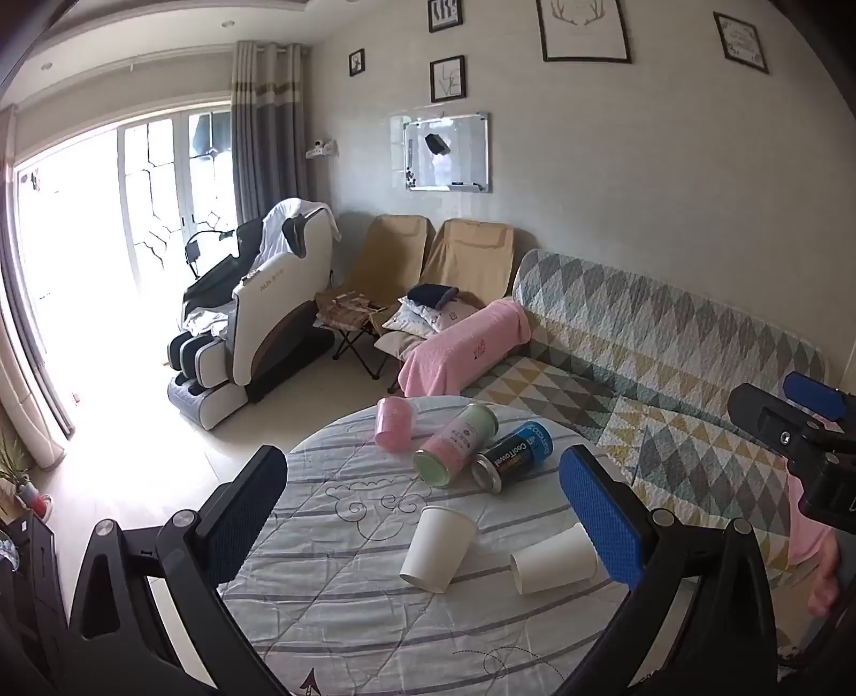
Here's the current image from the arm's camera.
the pink cup, width
Options: 5.6 cm | 0.8 cm | 2.9 cm | 1.5 cm
5.6 cm
Which one is closer up, the pink-green canister or the quilted sofa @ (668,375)?
Options: the quilted sofa | the pink-green canister
the pink-green canister
The length of the pink cup is what?
Options: 4.9 cm | 2.8 cm | 8.6 cm
8.6 cm
Which sits in front relative to the camera, the round table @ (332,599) or the pink cup?
Options: the round table | the pink cup
the round table
